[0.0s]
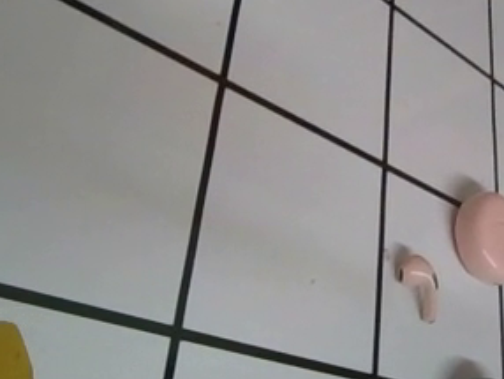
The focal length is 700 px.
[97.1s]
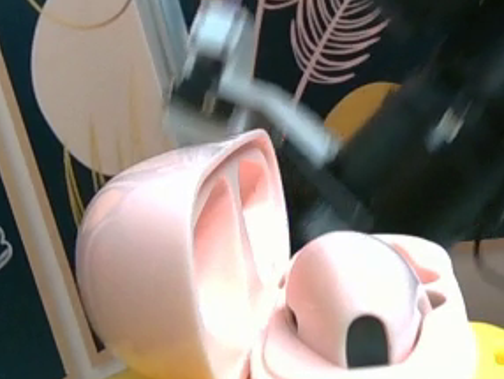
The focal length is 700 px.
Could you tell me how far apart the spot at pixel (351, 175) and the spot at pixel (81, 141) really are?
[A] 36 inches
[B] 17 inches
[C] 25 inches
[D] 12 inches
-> C
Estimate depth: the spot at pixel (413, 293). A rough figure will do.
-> 3 inches
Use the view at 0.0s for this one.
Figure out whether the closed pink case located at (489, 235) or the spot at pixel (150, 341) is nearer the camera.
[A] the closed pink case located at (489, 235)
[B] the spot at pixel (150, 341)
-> B
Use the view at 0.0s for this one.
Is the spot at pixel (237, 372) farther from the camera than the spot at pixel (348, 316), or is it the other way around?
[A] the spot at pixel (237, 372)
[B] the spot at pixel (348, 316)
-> B
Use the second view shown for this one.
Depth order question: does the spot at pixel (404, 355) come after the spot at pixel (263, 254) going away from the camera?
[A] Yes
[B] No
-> B
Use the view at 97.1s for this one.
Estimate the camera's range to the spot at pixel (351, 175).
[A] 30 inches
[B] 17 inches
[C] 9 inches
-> C
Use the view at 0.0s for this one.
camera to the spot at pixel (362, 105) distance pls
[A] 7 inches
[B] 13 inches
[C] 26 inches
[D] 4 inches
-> B
